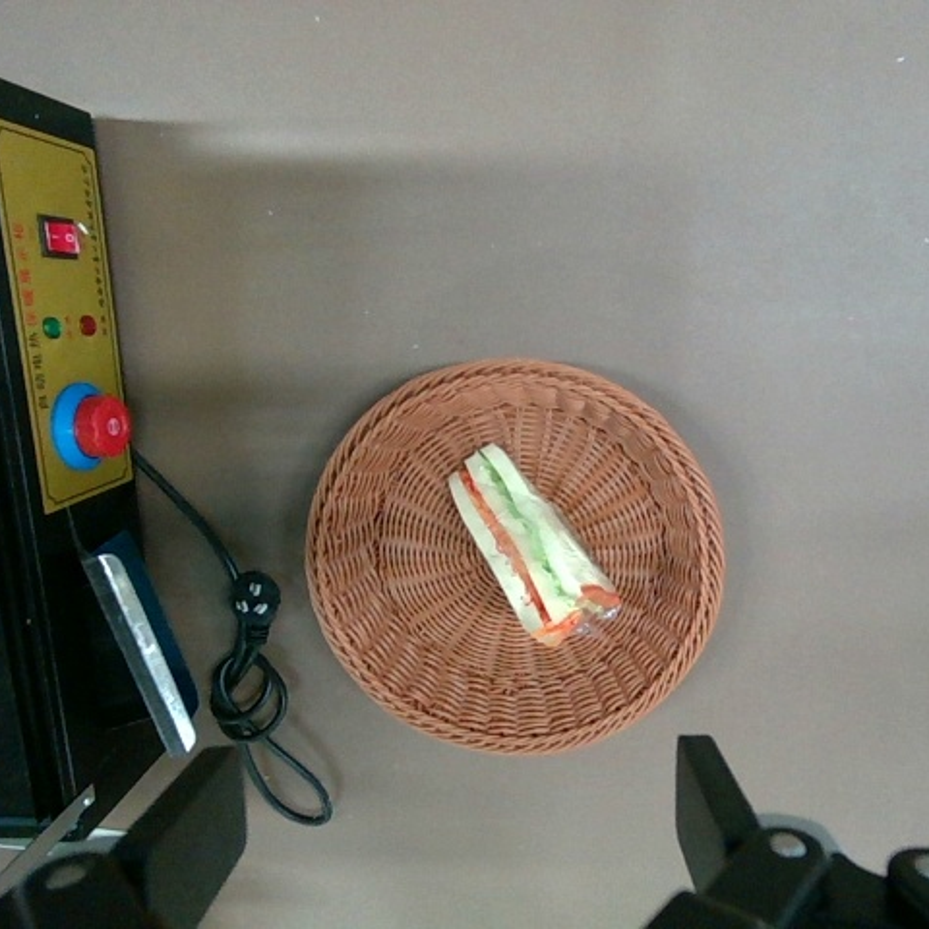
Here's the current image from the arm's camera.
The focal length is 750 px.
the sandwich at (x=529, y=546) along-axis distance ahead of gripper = 12 inches
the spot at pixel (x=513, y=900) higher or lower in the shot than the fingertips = lower
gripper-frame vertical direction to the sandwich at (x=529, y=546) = down
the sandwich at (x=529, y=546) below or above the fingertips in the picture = above
